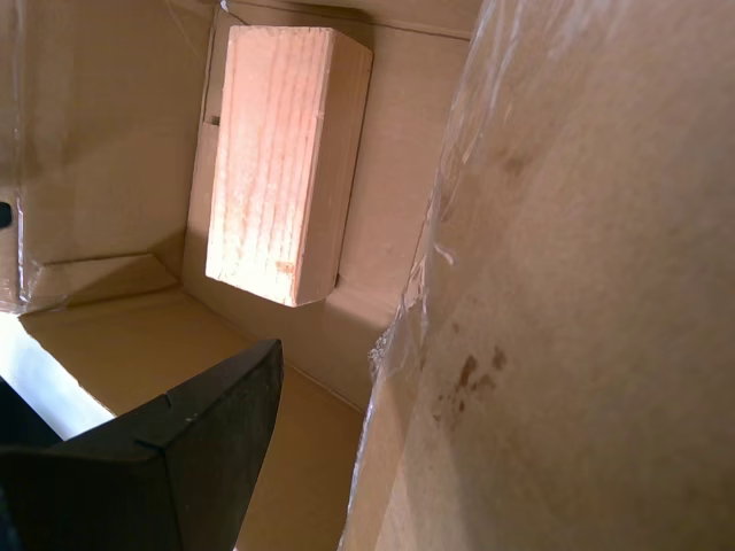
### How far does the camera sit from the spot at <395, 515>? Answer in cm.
8.8cm.

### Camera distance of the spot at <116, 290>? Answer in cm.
28.7cm.

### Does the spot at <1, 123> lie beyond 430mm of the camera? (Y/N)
N.

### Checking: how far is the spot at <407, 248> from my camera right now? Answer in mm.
220mm.

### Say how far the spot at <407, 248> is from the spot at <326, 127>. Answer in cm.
6.8cm.

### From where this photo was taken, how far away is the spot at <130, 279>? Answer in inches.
11.5in.

